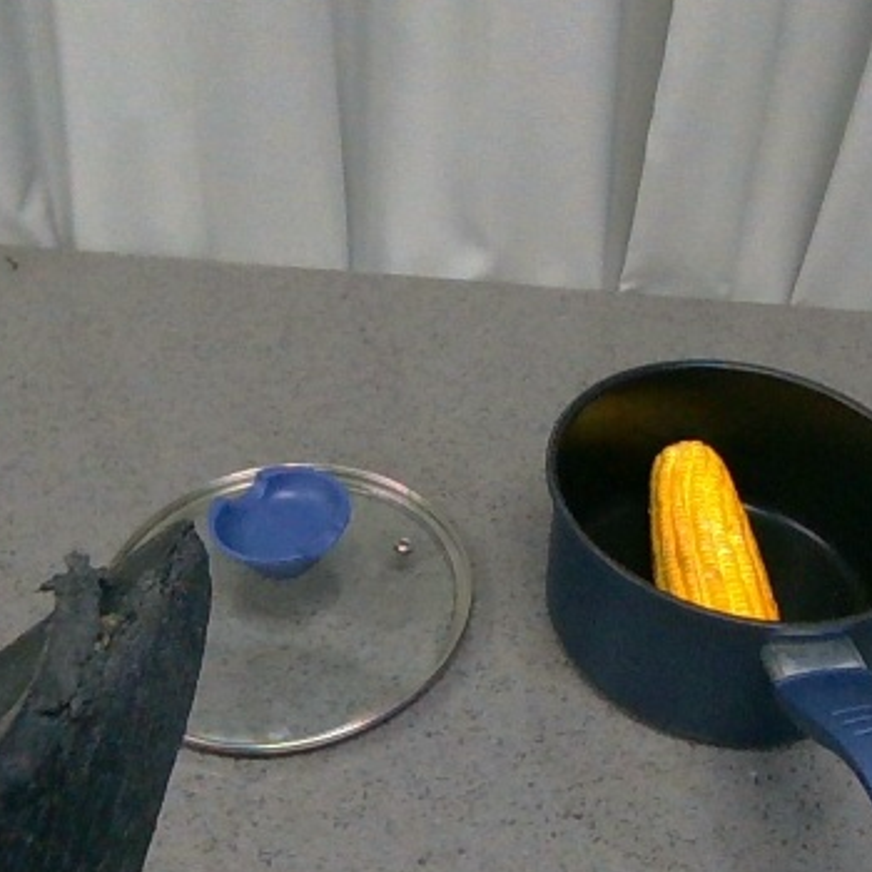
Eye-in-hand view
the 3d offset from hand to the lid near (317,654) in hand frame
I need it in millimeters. left by 99 millimetres, down by 253 millimetres and forward by 239 millimetres
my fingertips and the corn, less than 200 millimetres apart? no
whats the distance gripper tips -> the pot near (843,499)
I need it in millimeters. around 407 millimetres
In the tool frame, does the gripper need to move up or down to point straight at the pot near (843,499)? down
